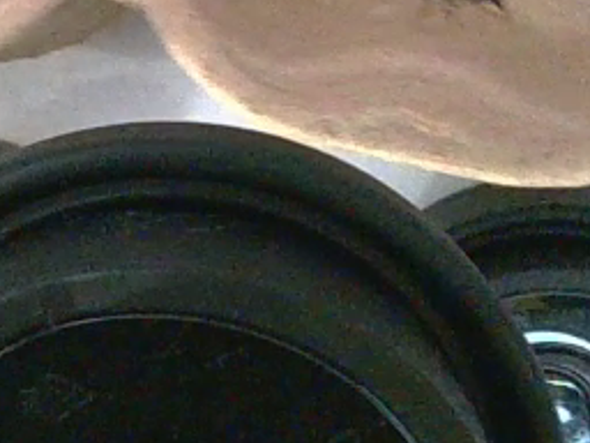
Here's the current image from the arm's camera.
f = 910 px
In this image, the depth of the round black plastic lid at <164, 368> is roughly 8.0 centimetres.
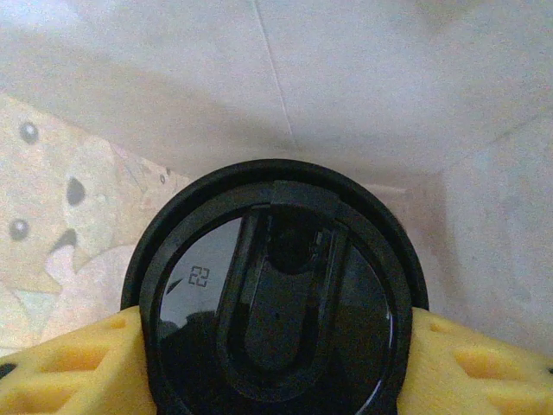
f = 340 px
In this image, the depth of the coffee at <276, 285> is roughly 8.2 centimetres.
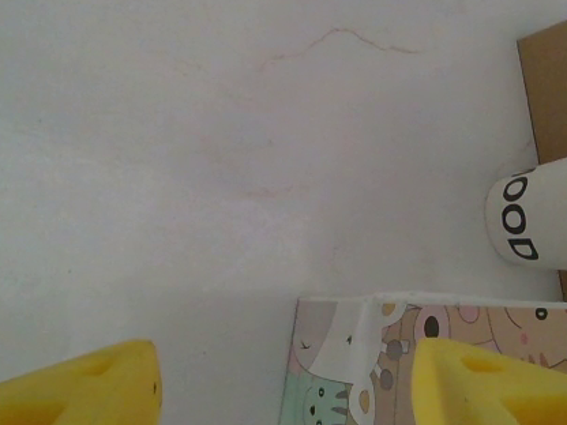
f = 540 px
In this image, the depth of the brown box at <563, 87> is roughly 38.2 centimetres.
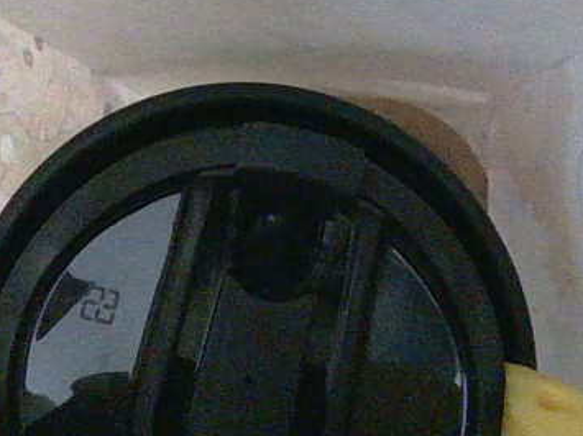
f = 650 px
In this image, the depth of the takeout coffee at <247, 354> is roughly 8.2 centimetres.
